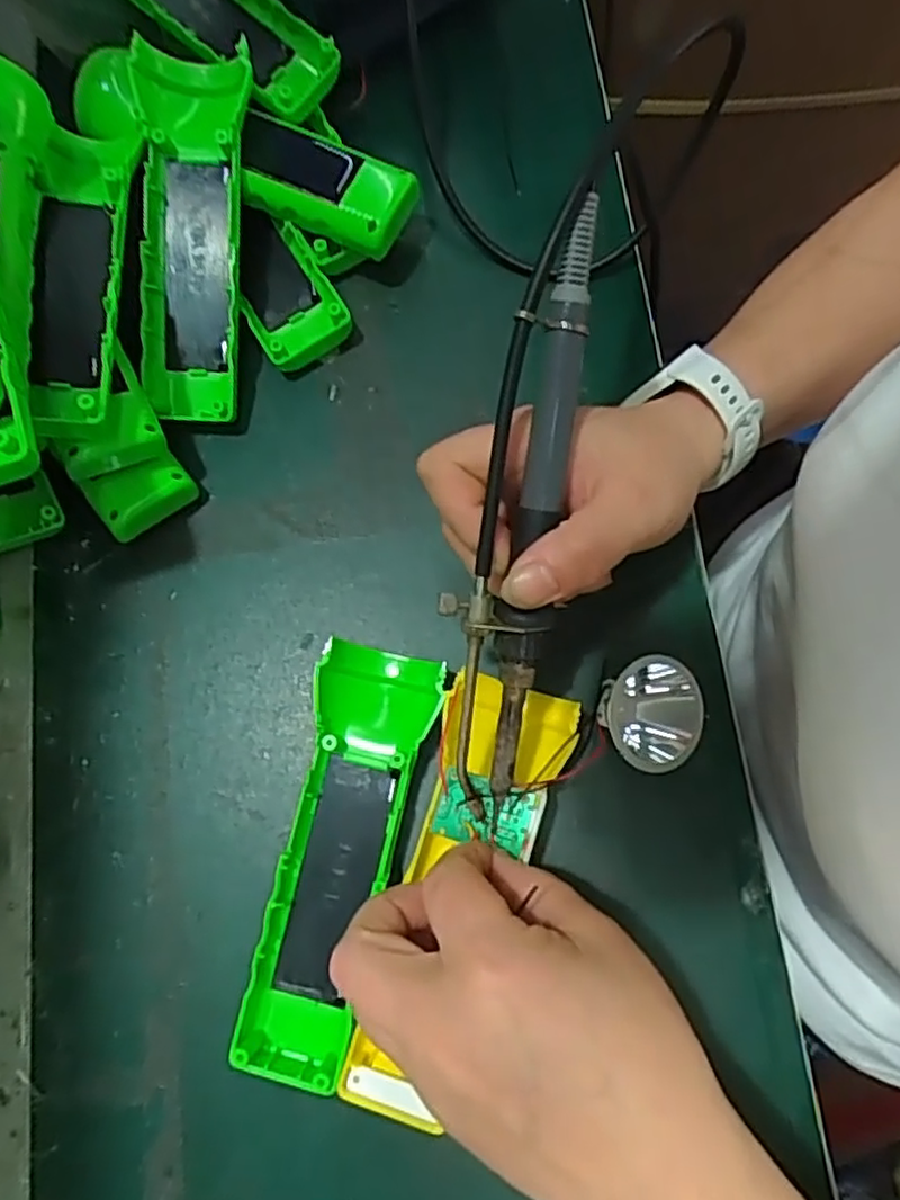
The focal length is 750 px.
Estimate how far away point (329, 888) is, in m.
0.288
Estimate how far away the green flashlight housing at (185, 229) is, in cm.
34.4
